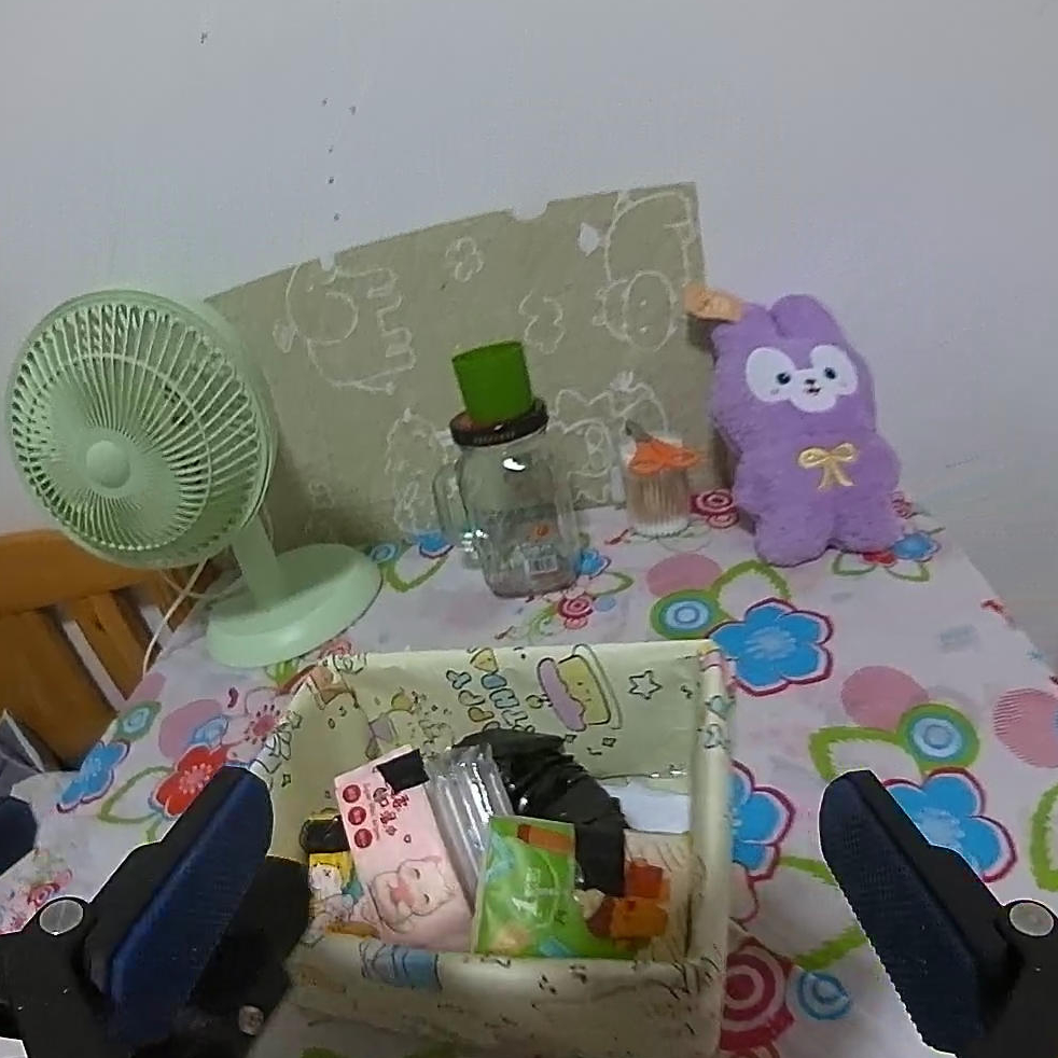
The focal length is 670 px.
If the photo were rotated 90 degrees clockwise, would the green desk fan appear above or below the green lid? Answer: above
Suppose the camera faces due south. Is the green lid on the east or west side of the green desk fan? Answer: west
If someone wrote a plus sign in front of their answer for the length of the purple plush rabbit minus the length of the green lid, did they err? Answer: no
Which would you need a bigger bag to carry, the green lid or the purple plush rabbit? Answer: the purple plush rabbit
Would the purple plush rabbit be on the right or left hand side of a person looking over the camera's shoulder? Answer: right
